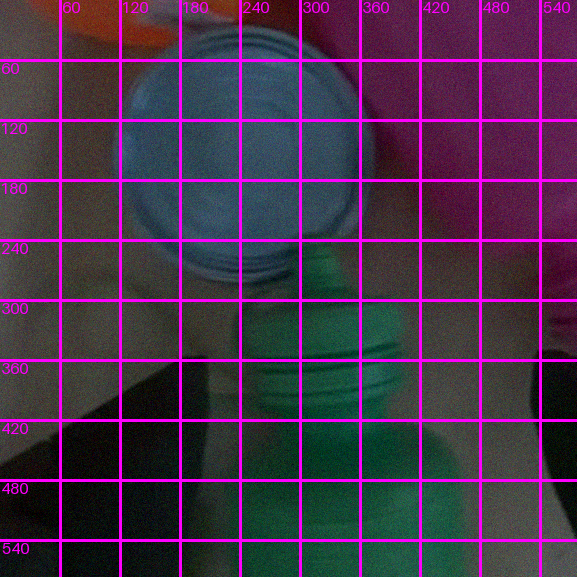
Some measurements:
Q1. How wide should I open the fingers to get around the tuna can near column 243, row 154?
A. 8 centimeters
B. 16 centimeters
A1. A. 8 centimeters

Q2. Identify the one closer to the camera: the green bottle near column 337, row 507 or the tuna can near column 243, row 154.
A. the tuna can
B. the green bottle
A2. B. the green bottle

